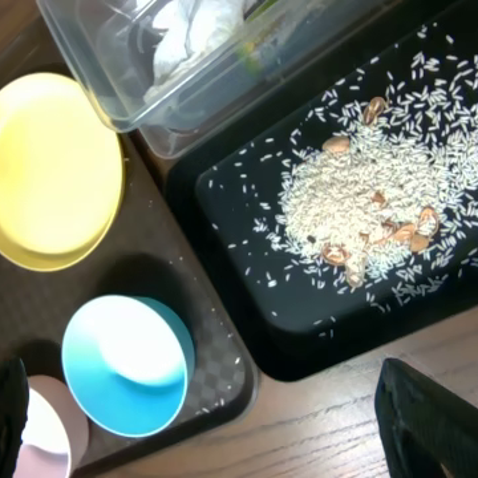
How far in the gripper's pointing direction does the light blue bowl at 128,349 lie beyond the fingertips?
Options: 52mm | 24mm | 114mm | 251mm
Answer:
251mm
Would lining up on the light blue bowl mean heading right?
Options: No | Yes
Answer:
No
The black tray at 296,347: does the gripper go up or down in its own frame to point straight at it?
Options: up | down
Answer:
down
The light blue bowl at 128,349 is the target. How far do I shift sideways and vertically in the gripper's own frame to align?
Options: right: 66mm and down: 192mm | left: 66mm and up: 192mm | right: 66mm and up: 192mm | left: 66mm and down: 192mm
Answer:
left: 66mm and down: 192mm
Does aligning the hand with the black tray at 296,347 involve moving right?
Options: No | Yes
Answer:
Yes
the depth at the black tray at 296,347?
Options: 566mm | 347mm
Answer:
347mm
